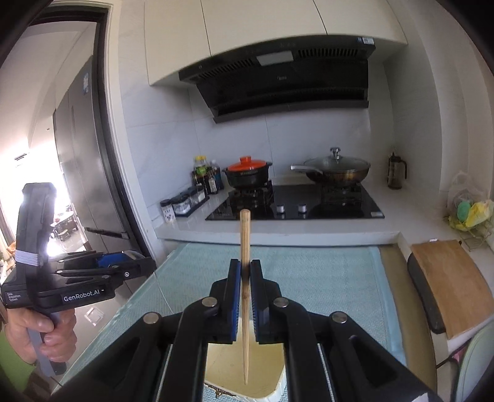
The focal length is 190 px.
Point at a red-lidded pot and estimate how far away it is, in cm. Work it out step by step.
Pixel: (247, 173)
Edges: (225, 174), (268, 170)
Apparent span = sqrt((268 - 225)**2 + (174 - 170)**2) = 43 px
Physical span ~ 20.3 cm
Distance = focal length * physical span / apparent span = 190 * 20.3 / 43 = 89.7 cm
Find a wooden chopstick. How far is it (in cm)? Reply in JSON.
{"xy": [246, 242], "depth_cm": 13.4}
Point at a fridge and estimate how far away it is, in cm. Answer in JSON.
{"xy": [95, 186], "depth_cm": 82.2}
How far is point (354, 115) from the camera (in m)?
0.821
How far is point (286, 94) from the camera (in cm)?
80.3
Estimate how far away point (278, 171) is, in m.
1.120
